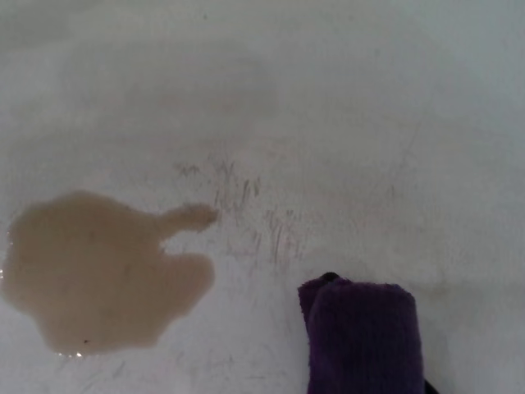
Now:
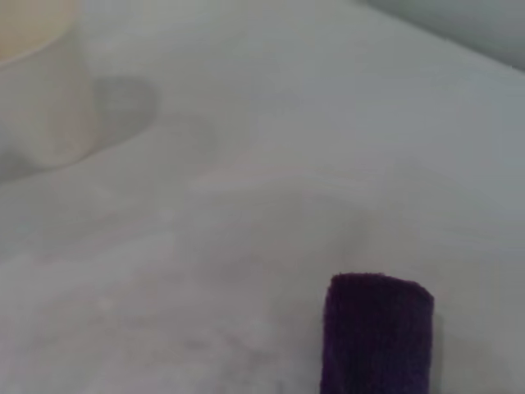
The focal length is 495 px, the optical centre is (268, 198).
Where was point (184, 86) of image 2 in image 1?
out of view
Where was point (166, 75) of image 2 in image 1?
out of view
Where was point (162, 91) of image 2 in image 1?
out of view
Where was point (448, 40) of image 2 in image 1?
out of view
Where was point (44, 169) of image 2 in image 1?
out of view
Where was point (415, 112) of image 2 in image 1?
out of view
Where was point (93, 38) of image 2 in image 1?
out of view
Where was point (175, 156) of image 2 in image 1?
out of view
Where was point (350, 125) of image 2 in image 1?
out of view
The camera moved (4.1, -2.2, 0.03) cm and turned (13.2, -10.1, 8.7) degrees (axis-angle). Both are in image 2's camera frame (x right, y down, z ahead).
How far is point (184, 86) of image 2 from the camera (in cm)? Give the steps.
In image 1: out of view, so can't triangulate
Depth by eye ~ 36.6 cm
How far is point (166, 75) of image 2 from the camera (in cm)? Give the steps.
In image 1: out of view, so can't triangulate
Depth by eye ~ 37.3 cm
